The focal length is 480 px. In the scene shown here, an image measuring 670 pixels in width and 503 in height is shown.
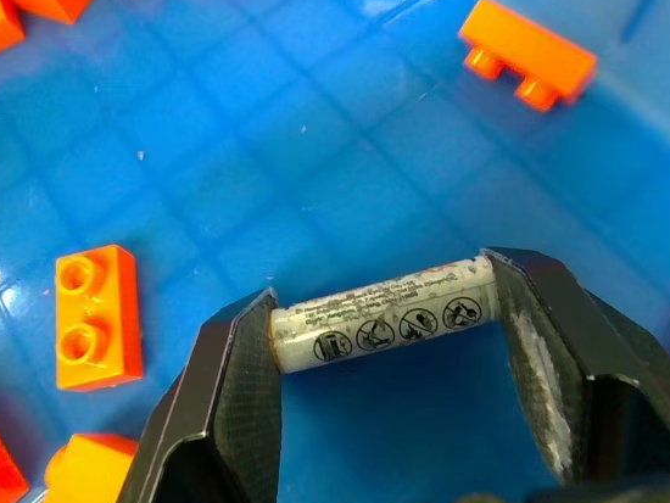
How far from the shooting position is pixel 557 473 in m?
0.071

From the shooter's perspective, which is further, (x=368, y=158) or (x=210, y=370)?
(x=368, y=158)

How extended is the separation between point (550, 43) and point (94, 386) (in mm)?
133

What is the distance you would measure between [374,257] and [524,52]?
6.1cm

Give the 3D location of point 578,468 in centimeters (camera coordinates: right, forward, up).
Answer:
(3.3, 6.5, -3.0)

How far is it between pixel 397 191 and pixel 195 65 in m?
0.075

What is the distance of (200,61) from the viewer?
0.145 m

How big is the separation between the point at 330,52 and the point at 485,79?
44mm

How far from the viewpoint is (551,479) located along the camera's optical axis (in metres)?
0.090

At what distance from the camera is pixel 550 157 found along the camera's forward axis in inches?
4.64

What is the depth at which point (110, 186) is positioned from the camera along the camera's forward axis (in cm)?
13.2

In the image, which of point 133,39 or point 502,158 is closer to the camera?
point 502,158

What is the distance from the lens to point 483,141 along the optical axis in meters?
0.122

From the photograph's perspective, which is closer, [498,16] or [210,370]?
[210,370]

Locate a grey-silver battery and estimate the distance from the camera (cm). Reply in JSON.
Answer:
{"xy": [381, 316], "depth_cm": 9.5}

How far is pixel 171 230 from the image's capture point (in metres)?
0.125

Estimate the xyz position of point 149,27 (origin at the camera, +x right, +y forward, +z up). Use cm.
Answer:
(-5.9, 15.2, 7.2)

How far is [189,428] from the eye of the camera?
0.063 metres
